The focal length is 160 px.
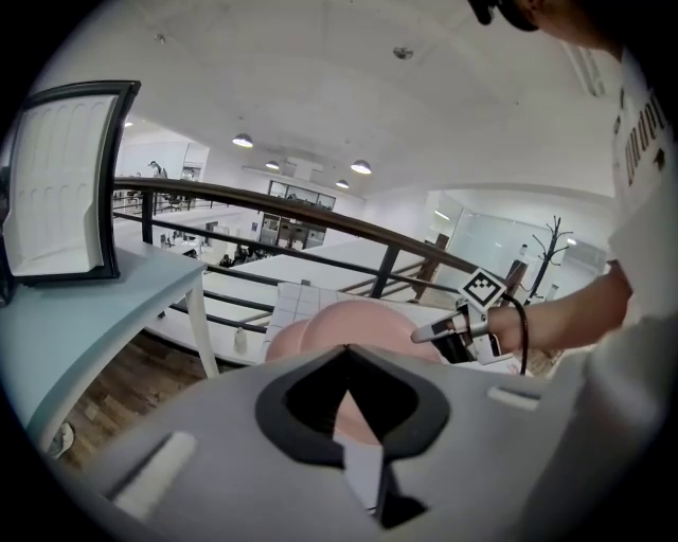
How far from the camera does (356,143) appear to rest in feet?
12.28

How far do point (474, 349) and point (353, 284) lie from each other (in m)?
2.31

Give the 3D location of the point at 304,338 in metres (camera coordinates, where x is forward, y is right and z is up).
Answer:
(0.212, -0.053, -0.098)

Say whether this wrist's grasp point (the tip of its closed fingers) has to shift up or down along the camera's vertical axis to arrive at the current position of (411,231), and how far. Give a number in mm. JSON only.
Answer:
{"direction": "up", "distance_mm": 957}

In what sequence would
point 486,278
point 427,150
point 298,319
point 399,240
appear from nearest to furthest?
point 486,278
point 298,319
point 399,240
point 427,150

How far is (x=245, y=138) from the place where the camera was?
2715 mm

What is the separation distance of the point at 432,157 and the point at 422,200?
100.7 centimetres

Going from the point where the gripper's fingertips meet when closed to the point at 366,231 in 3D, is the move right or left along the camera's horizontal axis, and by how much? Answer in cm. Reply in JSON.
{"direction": "right", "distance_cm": 10.4}

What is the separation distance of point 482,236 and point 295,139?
238.53 inches

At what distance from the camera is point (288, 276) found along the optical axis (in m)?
2.29

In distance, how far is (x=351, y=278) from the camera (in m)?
2.48

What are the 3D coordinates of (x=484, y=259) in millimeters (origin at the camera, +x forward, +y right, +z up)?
(3051, 3392, 217)

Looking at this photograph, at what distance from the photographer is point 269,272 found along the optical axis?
220.2cm

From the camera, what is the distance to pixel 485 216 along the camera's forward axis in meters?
3.12

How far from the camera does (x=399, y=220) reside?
4.09 m

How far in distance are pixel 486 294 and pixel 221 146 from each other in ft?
20.73

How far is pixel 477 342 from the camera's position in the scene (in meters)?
0.20

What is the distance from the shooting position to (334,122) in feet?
10.14

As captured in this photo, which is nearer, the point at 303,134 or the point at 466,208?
the point at 466,208

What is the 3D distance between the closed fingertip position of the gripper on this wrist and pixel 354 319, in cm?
18.9

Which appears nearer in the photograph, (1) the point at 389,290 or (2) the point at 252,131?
(1) the point at 389,290

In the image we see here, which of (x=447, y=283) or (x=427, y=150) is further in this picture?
(x=447, y=283)

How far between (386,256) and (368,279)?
1708mm

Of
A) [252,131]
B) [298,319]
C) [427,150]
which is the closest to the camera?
[298,319]

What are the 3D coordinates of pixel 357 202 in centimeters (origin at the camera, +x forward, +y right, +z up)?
(623.1, 62.9, 272.4)

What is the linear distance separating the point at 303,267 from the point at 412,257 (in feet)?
5.82

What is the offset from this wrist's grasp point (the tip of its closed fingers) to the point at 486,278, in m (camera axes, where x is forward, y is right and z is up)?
(0.116, 0.249, 0.036)
